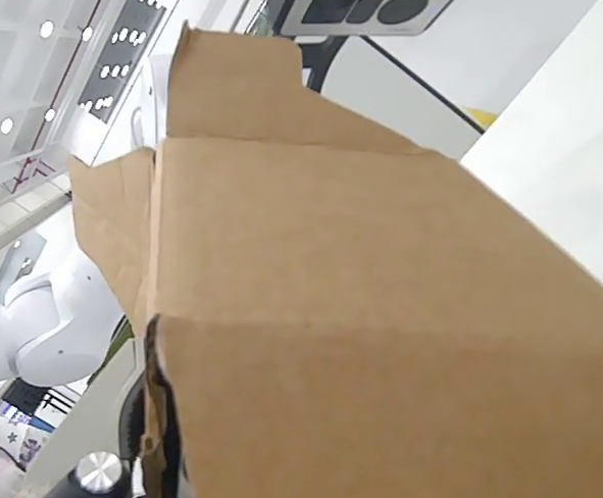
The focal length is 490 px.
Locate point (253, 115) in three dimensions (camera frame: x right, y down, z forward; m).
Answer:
(-0.012, -0.034, 0.128)

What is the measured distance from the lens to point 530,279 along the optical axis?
0.090m

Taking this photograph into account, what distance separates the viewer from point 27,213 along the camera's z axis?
584.5 centimetres

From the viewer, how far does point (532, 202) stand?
1.384 feet

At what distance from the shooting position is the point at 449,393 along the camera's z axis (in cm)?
7.0

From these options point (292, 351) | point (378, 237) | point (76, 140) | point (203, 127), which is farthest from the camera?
point (76, 140)

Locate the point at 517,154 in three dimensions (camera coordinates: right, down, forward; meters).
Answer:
(0.181, -0.080, 0.480)

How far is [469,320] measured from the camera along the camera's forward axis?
0.078 metres

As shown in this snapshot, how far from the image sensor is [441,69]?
2339 millimetres

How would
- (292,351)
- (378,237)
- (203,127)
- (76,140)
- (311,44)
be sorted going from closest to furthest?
(292,351) → (378,237) → (203,127) → (311,44) → (76,140)

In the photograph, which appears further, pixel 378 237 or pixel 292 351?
pixel 378 237

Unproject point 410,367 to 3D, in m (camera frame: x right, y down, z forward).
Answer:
(0.015, 0.016, 0.070)

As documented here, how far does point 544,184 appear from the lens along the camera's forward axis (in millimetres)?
422

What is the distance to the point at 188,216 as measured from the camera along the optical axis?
3.57 inches

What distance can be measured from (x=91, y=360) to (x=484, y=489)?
44.4 cm

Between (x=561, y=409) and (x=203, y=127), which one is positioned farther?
(x=203, y=127)

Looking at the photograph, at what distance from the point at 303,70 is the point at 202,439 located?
23.7 cm

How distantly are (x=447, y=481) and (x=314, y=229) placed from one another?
0.048 metres

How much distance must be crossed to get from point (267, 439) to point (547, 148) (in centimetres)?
44.6

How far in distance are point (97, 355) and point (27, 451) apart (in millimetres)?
559

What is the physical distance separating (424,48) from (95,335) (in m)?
2.577

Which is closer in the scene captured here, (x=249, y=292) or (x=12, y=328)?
(x=249, y=292)

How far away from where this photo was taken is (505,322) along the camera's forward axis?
0.261ft
